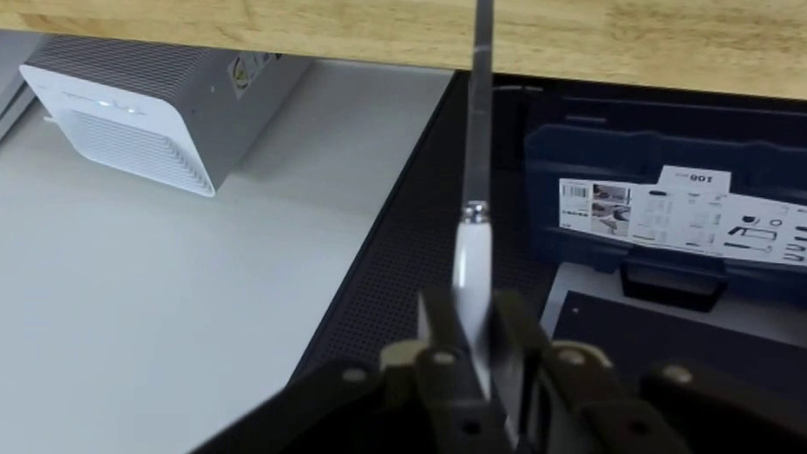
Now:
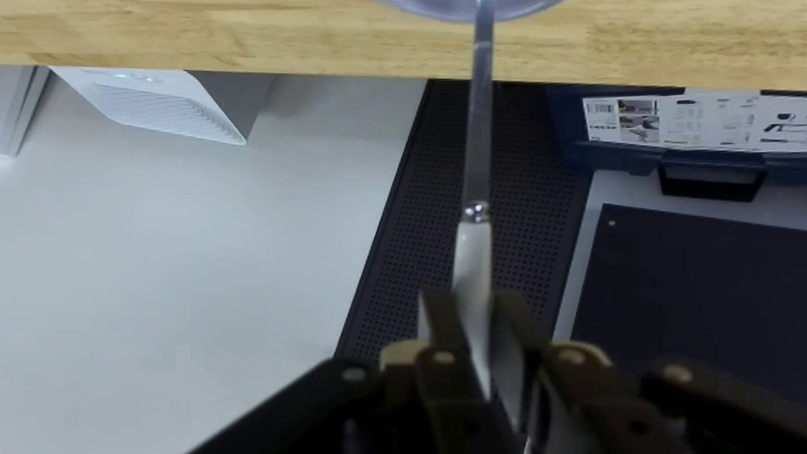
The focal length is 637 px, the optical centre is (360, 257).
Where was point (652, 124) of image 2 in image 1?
[622, 215]
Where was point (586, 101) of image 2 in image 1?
[562, 183]
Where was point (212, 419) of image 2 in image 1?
out of view
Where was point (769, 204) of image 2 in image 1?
[726, 317]
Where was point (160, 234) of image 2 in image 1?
[104, 275]
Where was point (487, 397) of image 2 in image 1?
on the gripper
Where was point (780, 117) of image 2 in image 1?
[745, 220]
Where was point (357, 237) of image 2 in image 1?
[311, 303]
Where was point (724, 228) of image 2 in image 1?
[684, 329]
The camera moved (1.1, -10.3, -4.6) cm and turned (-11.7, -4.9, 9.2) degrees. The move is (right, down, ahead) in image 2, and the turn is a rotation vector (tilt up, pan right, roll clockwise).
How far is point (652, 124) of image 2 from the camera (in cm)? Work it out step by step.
Match in image 1: (622, 215)
Lens distortion: small
Without the rotation = (622, 215) rotated by (11.7, 4.9, -9.2) degrees = (679, 26)
Parallax in y = 26 - 124 = -98 px
Pixels from centre = 26 - 257 = -231 px
Depth = (focal length * move down - pixels from centre * move ahead) / parallax = (637 * (-10.3) - (-231) * (-4.6)) / (-98) = (-6561.1 - 1062.6) / (-98) = -7623.7 / (-98) = 77.8 cm
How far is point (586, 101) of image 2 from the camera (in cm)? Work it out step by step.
Match in image 1: (562, 183)
Lens distortion: small
Without the rotation = (562, 183) rotated by (11.7, 4.9, -9.2) degrees = (609, 2)
Parallax in y = 2 - 101 = -99 px
Pixels from centre = 2 - 257 = -255 px
Depth = (focal length * move down - pixels from centre * move ahead) / parallax = (637 * (-10.3) - (-255) * (-4.6)) / (-99) = (-6561.1 - 1173) / (-99) = -7734.1 / (-99) = 78.1 cm
